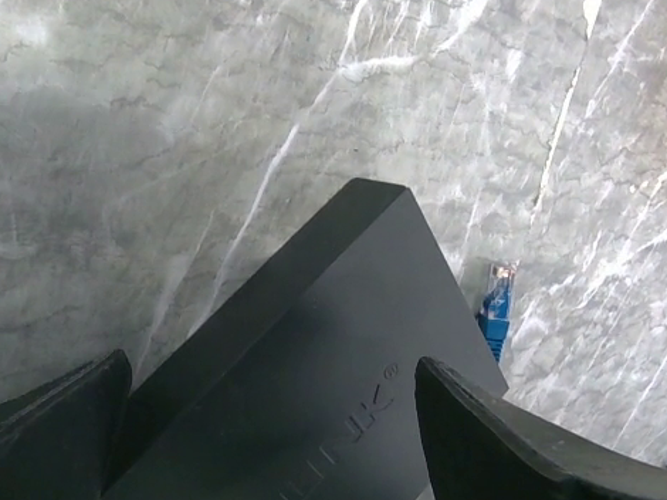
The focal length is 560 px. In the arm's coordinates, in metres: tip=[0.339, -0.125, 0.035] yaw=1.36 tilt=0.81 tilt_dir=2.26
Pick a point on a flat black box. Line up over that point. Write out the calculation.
Flat black box: at (291, 441)
Where the gripper would land: (267, 366)
Gap right in the image ≈ 0.007 m
Gap up in the image ≈ -0.024 m
Image right, in the arm's axes = (cos(yaw), sin(yaw)) = (cos(1.36), sin(1.36)) = (0.209, 0.978)
Image up, in the arm's axes = (-sin(yaw), cos(yaw)) = (-0.978, 0.209)
Move = gap right × image right + gap up × image up = 0.007 × (0.209, 0.978) + (-0.024) × (-0.978, 0.209) = (0.025, 0.002) m
Target = tip + move = (0.339, -0.125) + (0.025, 0.002) = (0.364, -0.123) m
Length of the move = √(0.025² + 0.002²) = 0.025 m
Lined up before the move (within 0.02 m)? 0.025 ≥ 0.02, so no
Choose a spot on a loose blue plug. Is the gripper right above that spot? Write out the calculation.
Loose blue plug: at (494, 304)
Where the gripper would land: (267, 366)
Gap right in the image ≈ 0.110 m
Gap up in the image ≈ -0.002 m
Image right, in the arm's axes = (cos(yaw), sin(yaw)) = (cos(1.36), sin(1.36)) = (0.209, 0.978)
Image up, in the arm's axes = (-sin(yaw), cos(yaw)) = (-0.978, 0.209)
Move = gap right × image right + gap up × image up = 0.110 × (0.209, 0.978) + (-0.002) × (-0.978, 0.209) = (0.025, 0.107) m
Target = tip + move = (0.339, -0.125) + (0.025, 0.107) = (0.364, -0.018) m
Length of the move = √(0.025² + 0.107²) = 0.110 m
Lined up (within 0.02 m)? 0.110 ≥ 0.02, so no
